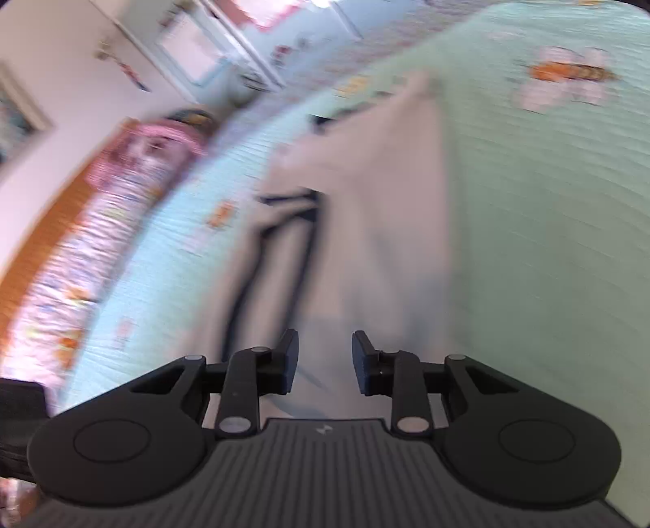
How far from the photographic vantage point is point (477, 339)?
0.140 meters

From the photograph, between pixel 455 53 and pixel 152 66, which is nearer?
pixel 455 53

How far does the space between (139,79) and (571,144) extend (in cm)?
272.8

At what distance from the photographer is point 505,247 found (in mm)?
160

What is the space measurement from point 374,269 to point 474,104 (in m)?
0.226

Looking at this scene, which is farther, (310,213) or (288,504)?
(310,213)

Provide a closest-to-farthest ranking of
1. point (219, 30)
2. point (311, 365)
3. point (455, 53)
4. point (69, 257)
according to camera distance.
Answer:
point (311, 365), point (455, 53), point (69, 257), point (219, 30)

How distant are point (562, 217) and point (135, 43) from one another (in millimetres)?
3073

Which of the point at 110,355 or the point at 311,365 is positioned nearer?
the point at 311,365

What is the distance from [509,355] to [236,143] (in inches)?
39.36

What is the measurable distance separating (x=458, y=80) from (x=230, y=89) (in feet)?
7.975

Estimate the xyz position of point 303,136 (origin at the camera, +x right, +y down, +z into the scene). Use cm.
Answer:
(-4.0, -22.0, 48.1)

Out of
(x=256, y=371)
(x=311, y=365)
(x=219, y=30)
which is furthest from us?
(x=219, y=30)

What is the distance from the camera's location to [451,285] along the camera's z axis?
169 millimetres

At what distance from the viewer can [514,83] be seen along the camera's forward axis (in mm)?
252

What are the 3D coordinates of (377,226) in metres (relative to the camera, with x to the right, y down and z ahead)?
(0.040, -0.033, 0.240)

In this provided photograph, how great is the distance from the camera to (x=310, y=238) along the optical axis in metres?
0.284

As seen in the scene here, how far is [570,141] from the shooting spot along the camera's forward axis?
166 mm

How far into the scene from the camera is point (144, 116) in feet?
5.873

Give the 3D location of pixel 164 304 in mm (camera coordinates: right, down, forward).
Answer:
(-267, 62, 446)

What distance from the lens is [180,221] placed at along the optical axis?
71.5cm

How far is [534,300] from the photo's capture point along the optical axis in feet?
0.430

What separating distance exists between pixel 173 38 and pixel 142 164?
161.5 centimetres
